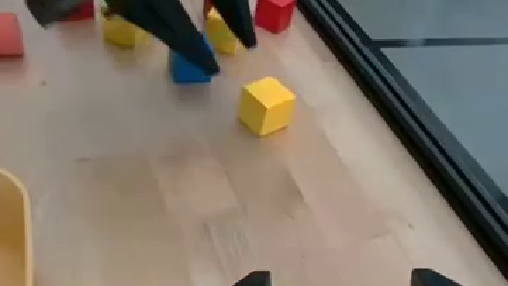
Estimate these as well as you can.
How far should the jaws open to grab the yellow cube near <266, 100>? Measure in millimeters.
Roughly 45 millimeters.
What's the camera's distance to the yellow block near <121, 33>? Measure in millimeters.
382 millimeters or so.
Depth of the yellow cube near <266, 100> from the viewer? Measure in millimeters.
339 millimeters from the camera.
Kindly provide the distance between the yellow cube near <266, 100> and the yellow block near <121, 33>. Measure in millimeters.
149 millimeters or so.
